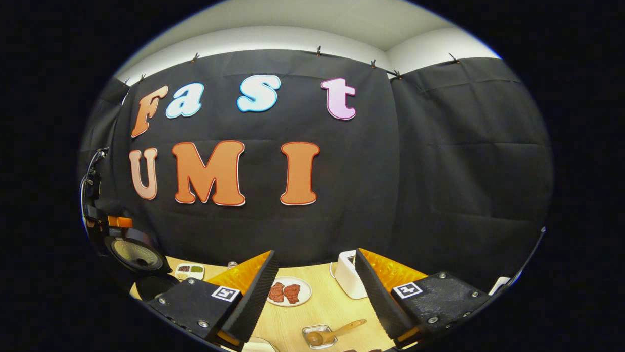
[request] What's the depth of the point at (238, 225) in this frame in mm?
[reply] 627 millimeters
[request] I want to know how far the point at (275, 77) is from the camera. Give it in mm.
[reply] 613 millimeters
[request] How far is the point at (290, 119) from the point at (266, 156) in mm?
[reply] 206 millimeters
